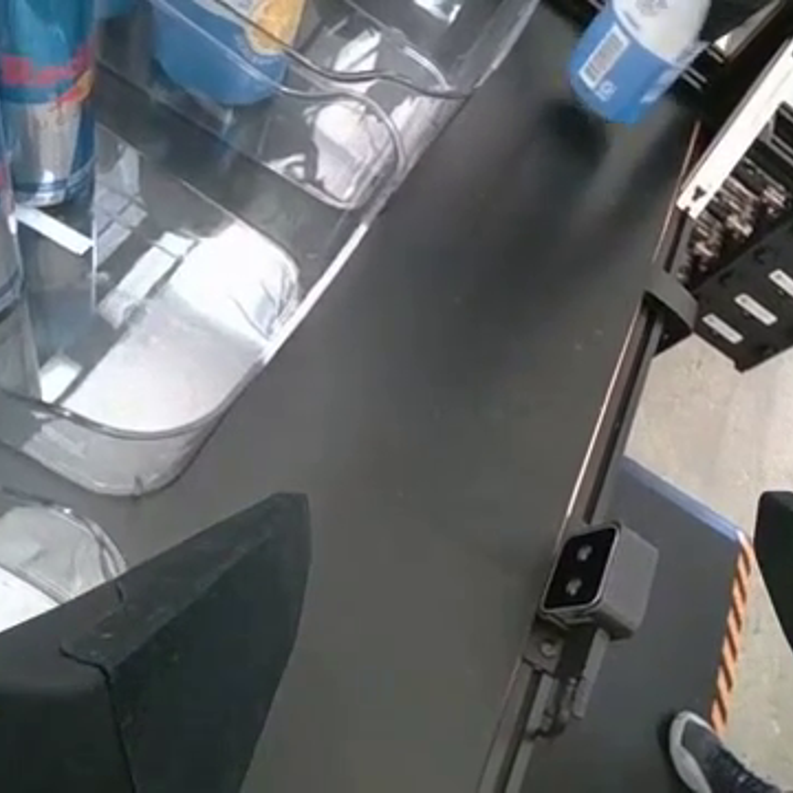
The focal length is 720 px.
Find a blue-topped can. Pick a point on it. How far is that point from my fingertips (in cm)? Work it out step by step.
Where the fingertips would meet: pixel (536, 529), depth ≈ 11.0 cm
Blue-topped can: pixel (223, 36), depth ≈ 33.8 cm
Ahead = object depth - fingertip depth = 33.8 - 11.0 = 22.8 cm
Right of the fingertips ≈ -12.8 cm
Down from the fingertips ≈ -19.5 cm
Distance = √(ahead² + right² + down²) = √(22.8² + (-12.8)² + (-19.5)²) = 32.6 cm
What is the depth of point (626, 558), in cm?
32.4
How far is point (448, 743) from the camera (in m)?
0.308
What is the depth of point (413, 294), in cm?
38.5
